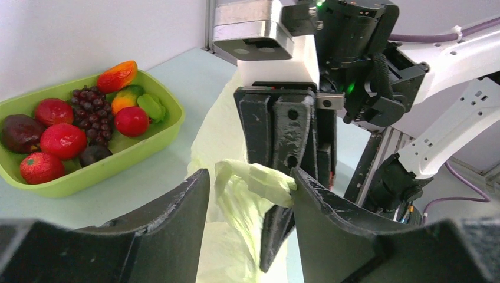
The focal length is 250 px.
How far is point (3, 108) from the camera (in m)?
0.532
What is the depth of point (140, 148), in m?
0.530
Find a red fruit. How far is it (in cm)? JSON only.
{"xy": [63, 141], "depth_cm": 51.2}
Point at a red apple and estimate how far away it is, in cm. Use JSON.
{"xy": [52, 111], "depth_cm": 56.0}
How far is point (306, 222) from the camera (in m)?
0.102
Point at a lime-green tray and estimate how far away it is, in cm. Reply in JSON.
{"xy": [132, 150], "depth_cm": 51.5}
